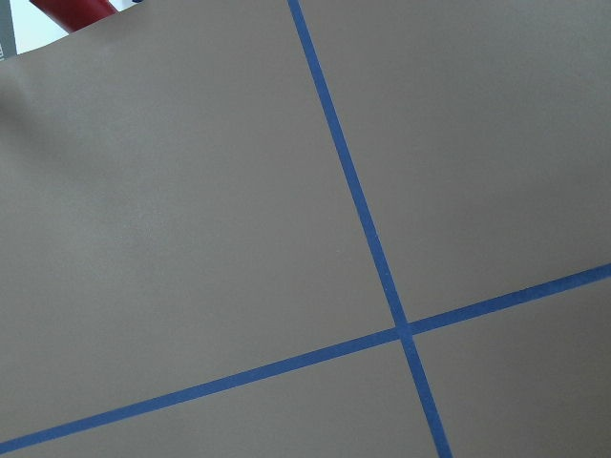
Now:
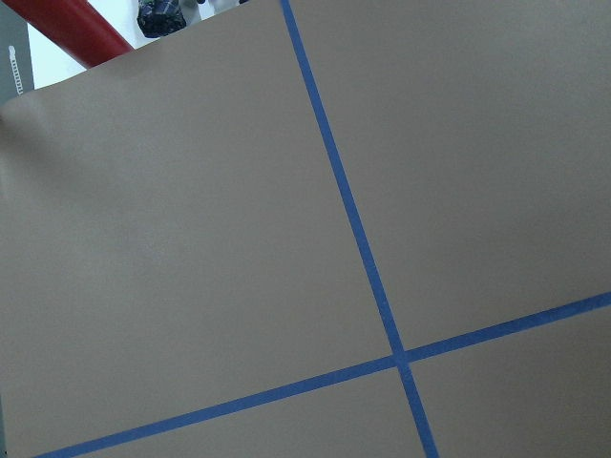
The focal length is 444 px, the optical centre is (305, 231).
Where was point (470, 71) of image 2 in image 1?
[476, 29]
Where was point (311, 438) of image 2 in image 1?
[310, 414]
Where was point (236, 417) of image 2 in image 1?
[232, 393]
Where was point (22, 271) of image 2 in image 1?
[6, 245]
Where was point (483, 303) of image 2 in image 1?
[490, 273]
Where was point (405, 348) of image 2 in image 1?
[408, 320]
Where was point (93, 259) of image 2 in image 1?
[79, 231]
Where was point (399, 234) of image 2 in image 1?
[402, 202]
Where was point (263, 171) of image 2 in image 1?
[258, 137]
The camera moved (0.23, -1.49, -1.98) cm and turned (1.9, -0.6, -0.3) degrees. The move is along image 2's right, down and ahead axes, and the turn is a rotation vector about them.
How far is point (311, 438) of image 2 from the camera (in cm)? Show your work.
In image 1: (310, 414)
Lens distortion: small
Corrected for the turn = (310, 414) rotated by (-1.9, 0.6, 0.3) degrees = (314, 432)
Parallax in y = 432 − 438 = -6 px, too small to triangulate
Estimated depth ≈ 37.9 cm
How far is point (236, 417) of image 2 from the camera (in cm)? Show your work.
In image 1: (232, 393)
Lens distortion: small
Corrected for the turn = (232, 393) rotated by (-1.9, 0.6, 0.3) degrees = (235, 409)
Parallax in y = 409 − 417 = -8 px, too small to triangulate
Estimated depth ≈ 39.6 cm
